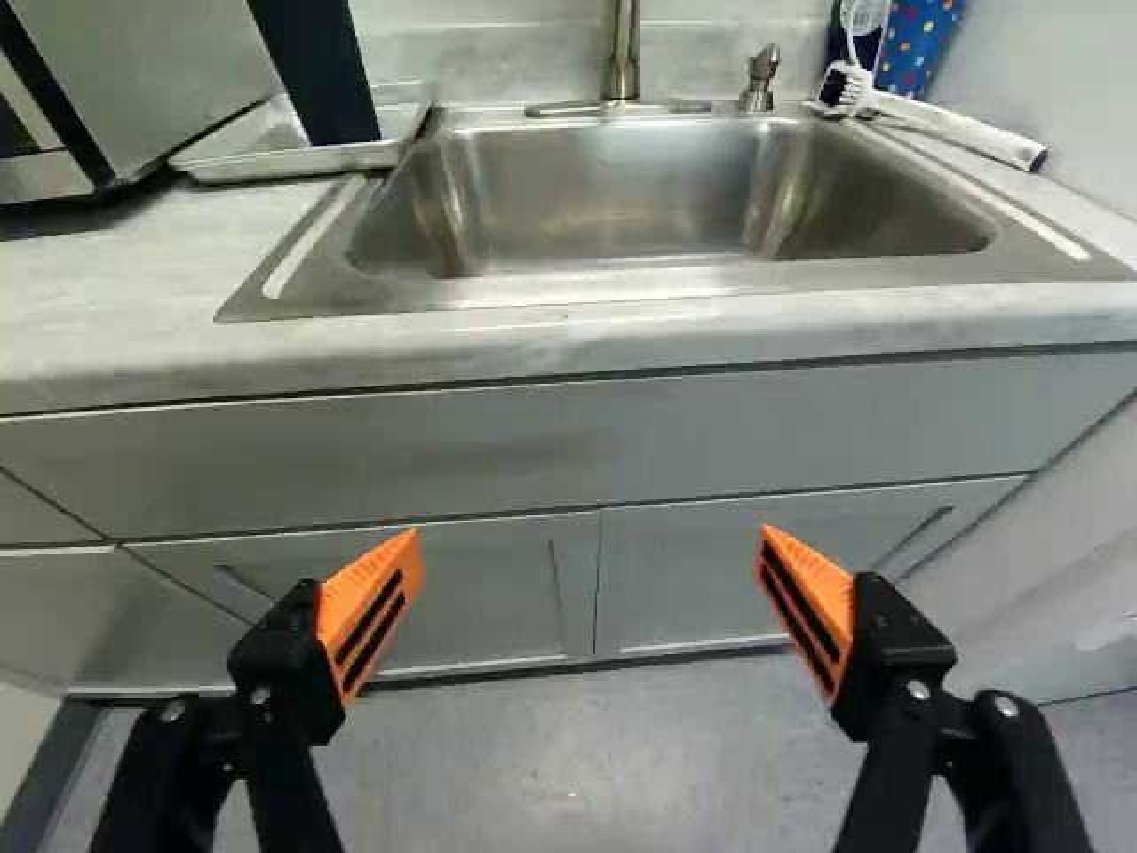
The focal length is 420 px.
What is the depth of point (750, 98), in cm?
59.3
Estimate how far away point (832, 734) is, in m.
0.86
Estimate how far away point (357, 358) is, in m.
0.26
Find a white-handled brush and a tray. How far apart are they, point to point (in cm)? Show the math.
White-handled brush: pixel (846, 93), depth ≈ 53.7 cm
Tray: pixel (251, 155), depth ≈ 40.9 cm
Offset in the image plane ≈ 68.9 cm
Depth offset = 53.7 - 40.9 = 12.8 cm
Distance = sqrt(offset in the image plane^2 + depth offset^2) = sqrt(68.9^2 + 12.8^2) = 70.1 cm
